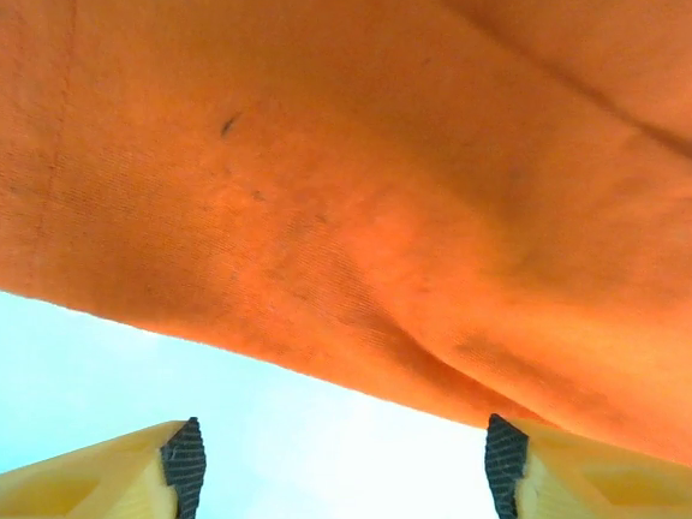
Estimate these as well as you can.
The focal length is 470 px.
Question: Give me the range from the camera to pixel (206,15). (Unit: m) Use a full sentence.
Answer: Pixel (206,15) has a depth from the camera of 0.081 m.

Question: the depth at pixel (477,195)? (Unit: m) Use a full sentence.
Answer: Relative to the camera, pixel (477,195) sits at a depth of 0.097 m.

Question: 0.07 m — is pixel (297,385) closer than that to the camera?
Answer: No

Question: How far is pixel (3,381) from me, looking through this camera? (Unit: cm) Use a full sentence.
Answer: Measured from the camera, pixel (3,381) is 13.3 cm away.

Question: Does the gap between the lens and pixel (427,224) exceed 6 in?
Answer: No

